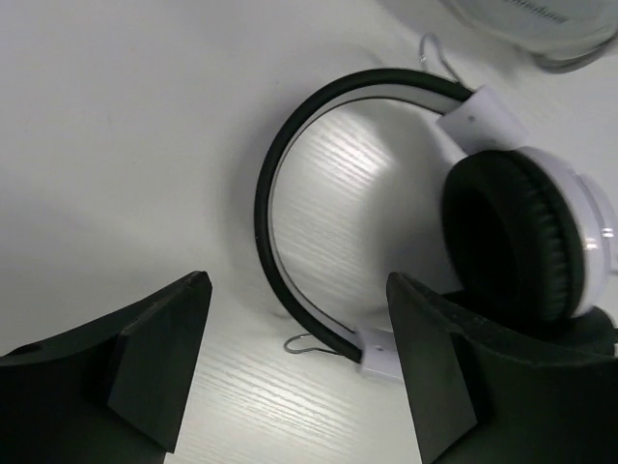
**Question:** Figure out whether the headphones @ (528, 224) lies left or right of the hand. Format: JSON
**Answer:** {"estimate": "right"}

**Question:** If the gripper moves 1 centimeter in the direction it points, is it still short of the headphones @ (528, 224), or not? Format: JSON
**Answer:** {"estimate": true}

